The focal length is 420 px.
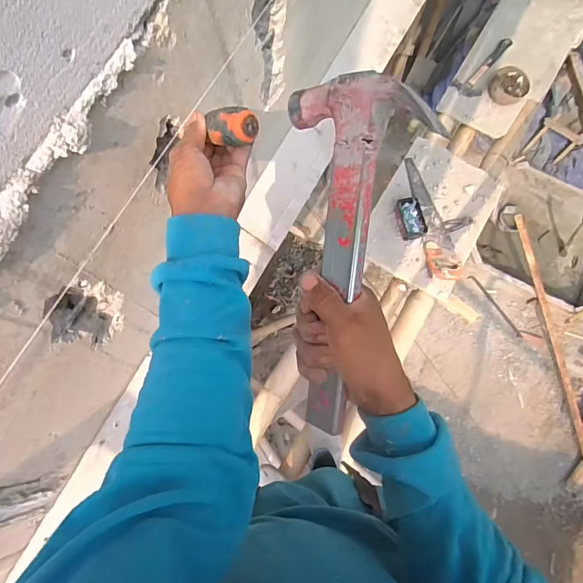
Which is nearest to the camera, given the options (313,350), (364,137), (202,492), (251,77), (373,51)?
(202,492)

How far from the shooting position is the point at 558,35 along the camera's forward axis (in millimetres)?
1617

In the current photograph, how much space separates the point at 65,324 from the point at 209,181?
9.87 inches

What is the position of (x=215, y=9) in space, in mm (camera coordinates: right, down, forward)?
(-80, -298, 448)

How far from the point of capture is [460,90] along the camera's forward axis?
1580 millimetres

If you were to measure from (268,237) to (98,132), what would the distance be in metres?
0.418

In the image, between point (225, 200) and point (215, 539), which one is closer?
point (215, 539)

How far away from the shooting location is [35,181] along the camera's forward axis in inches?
13.29

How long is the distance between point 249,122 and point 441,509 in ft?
1.205

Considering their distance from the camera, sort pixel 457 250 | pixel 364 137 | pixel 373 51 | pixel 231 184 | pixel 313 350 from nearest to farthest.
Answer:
pixel 364 137
pixel 313 350
pixel 231 184
pixel 373 51
pixel 457 250

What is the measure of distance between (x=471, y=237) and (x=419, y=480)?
1.293 m

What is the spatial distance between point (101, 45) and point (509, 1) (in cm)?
192.3

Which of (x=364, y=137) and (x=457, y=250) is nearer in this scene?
(x=364, y=137)

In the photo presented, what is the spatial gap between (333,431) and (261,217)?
49.3cm

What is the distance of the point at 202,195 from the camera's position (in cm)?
36.5

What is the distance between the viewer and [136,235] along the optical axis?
0.499 meters

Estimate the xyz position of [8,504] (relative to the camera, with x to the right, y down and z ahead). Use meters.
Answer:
(-0.346, 0.260, 0.518)

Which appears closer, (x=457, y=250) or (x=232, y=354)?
(x=232, y=354)

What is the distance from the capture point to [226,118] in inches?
15.48

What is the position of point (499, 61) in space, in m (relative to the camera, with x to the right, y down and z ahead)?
(0.769, -0.852, 1.569)

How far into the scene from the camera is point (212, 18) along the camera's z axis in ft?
1.477

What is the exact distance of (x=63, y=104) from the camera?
13.42 inches

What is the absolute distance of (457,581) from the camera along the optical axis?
318 millimetres
